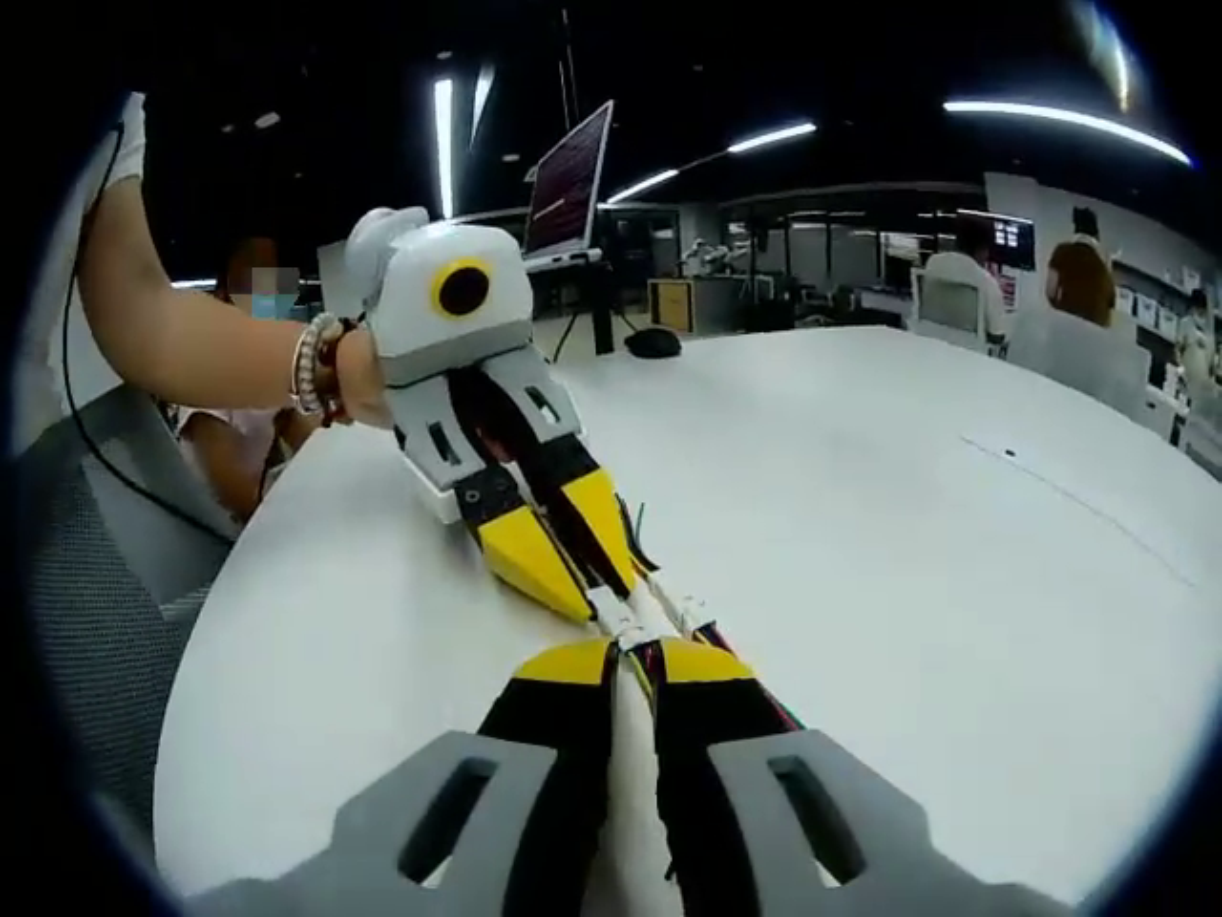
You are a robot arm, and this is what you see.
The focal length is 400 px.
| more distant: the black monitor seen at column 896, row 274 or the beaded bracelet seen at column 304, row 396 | the black monitor |
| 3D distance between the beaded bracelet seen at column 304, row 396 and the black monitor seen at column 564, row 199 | 0.54 metres |
